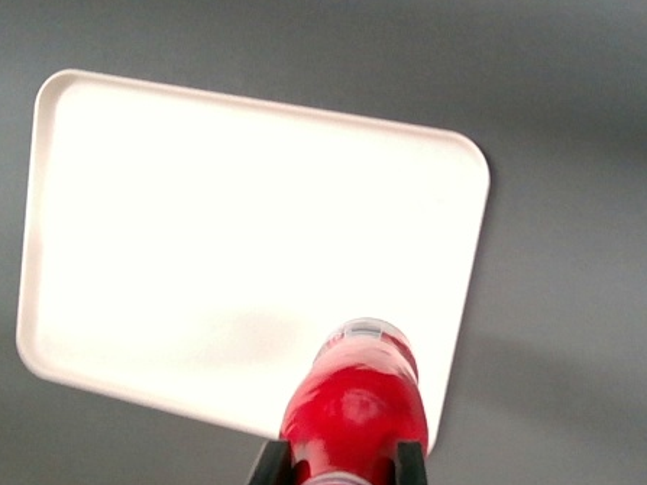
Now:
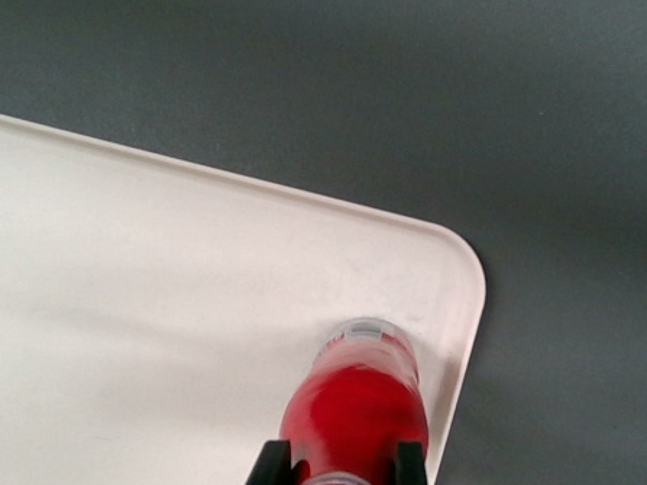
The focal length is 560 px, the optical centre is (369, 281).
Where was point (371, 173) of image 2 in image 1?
[399, 103]
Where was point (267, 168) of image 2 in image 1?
[327, 106]
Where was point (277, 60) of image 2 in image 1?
[329, 30]
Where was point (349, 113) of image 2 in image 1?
[381, 63]
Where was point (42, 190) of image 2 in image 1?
[179, 134]
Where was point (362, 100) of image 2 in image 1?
[390, 53]
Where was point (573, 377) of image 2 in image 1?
[549, 236]
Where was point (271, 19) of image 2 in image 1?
[324, 2]
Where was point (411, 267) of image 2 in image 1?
[431, 167]
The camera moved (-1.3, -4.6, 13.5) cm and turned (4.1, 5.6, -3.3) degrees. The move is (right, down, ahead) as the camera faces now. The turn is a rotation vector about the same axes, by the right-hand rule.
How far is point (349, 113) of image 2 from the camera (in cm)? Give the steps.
Match in image 1: (381, 63)
Lens distortion: small
With the camera's turn undone = (381, 63) rotated by (-4.1, -5.6, 3.3) degrees = (338, 107)
Parallax in x = 338 − 349 = -11 px
Pixels from centre = 338 − 369 = -31 px
Depth = (focal length × move right − pixels from centre × move ahead) / parallax = (560 × (-1.3) − (-31) × 13.5) / (-11) = (-728 − (-418.5)) / (-11) = -309.5 / (-11) = 28.1 cm
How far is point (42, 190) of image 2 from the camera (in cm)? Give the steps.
Match in image 1: (179, 134)
Lens distortion: small
With the camera's turn undone = (179, 134) rotated by (-4.1, -5.6, 3.3) degrees = (128, 159)
Parallax in x = 128 − 42 = 86 px
Pixels from centre = 128 − 369 = -241 px
Depth = (focal length × move right − pixels from centre × move ahead) / parallax = (560 × (-1.3) − (-241) × 13.5) / 86 = (-728 − (-3253.5)) / 86 = 2525.5 / 86 = 29.4 cm
